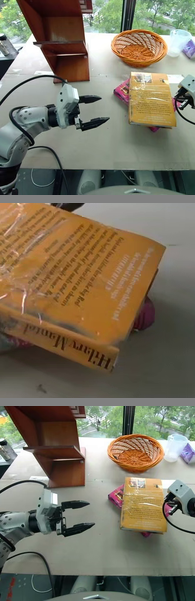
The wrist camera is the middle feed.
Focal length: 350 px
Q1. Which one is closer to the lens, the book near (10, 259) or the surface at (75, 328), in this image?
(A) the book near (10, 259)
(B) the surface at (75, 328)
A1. (B)

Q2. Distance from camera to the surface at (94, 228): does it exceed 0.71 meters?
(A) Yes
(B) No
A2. (B)

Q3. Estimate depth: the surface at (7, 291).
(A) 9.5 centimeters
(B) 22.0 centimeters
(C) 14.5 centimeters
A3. (B)

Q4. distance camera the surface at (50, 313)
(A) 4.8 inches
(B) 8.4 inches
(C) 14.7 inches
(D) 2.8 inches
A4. (B)

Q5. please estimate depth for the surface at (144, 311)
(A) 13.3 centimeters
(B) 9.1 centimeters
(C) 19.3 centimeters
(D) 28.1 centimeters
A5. (D)

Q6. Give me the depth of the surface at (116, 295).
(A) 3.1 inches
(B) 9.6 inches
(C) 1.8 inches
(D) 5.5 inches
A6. (B)

